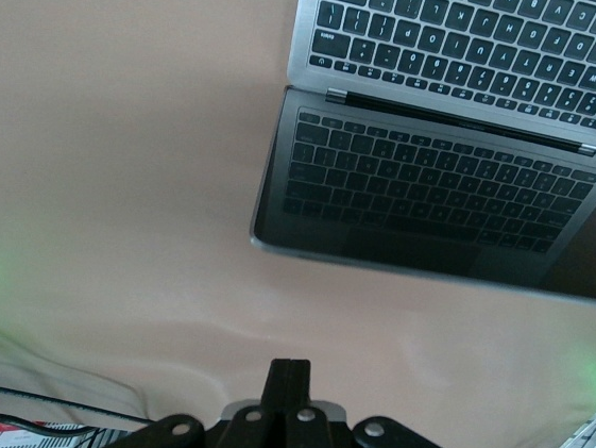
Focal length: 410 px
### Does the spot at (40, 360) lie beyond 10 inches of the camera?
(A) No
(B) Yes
B

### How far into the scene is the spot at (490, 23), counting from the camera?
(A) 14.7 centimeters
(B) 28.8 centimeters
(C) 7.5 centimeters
B

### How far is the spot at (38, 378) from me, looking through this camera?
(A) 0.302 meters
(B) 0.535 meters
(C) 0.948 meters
B

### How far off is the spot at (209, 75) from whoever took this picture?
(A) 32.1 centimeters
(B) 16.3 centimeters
A

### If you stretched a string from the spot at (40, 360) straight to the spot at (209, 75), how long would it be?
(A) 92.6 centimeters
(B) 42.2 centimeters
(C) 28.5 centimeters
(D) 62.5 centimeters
B

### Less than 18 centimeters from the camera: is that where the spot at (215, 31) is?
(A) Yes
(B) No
B

